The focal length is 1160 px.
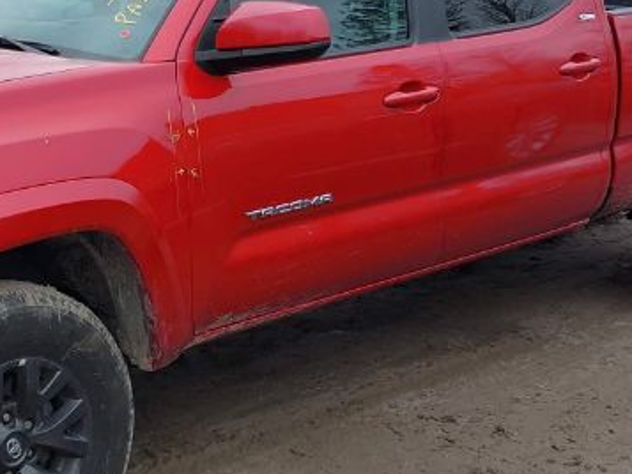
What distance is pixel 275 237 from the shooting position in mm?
3645

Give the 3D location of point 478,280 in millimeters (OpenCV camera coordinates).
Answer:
(800, 213, 5991)

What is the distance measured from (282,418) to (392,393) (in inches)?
19.1

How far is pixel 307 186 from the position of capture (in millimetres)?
3693

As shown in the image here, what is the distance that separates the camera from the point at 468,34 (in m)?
4.30

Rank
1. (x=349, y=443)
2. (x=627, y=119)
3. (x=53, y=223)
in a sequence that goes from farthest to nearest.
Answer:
(x=627, y=119)
(x=349, y=443)
(x=53, y=223)

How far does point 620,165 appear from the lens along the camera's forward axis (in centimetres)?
502

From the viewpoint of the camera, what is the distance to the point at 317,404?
441 cm

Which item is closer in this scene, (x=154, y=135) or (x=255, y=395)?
(x=154, y=135)

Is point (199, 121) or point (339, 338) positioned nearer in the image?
point (199, 121)

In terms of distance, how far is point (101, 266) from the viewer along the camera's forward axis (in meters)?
3.30

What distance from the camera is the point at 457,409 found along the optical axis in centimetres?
444

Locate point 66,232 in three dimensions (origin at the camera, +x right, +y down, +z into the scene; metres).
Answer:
(-0.66, -0.01, 3.05)

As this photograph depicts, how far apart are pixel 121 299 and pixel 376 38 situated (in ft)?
4.31

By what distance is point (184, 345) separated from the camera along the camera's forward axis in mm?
3530

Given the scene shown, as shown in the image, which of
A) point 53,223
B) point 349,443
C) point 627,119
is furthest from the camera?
point 627,119

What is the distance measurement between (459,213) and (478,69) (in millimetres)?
520

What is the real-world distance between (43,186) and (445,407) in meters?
2.06

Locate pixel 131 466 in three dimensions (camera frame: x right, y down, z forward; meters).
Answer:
(-0.62, 0.77, 3.87)

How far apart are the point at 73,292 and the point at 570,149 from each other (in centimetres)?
222

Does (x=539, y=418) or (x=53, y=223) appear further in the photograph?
(x=539, y=418)

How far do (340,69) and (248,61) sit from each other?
49cm

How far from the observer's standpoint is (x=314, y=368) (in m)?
4.75
